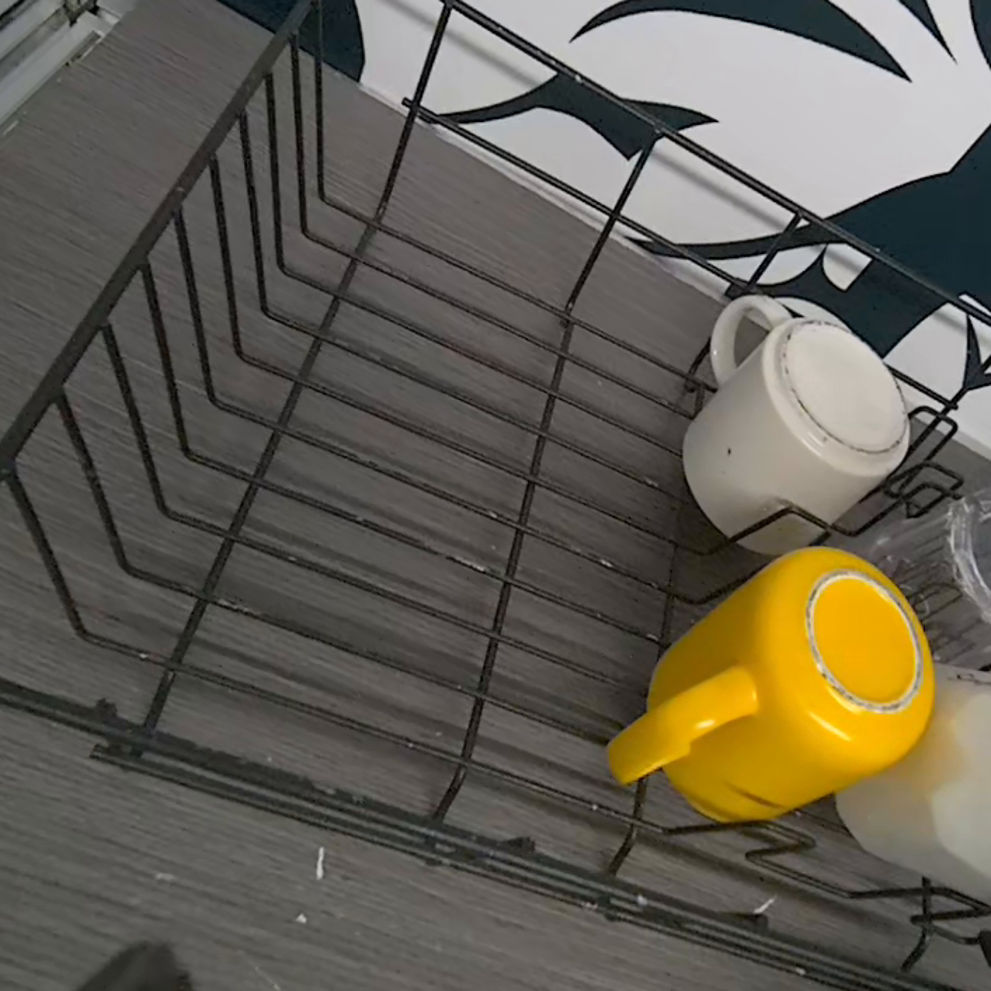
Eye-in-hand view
Whats the length of the yellow mug at (789, 696)
Use cm. Round it.
11
20cm wide hole, the white mug at (799, 427) pass or not
True or false?
true
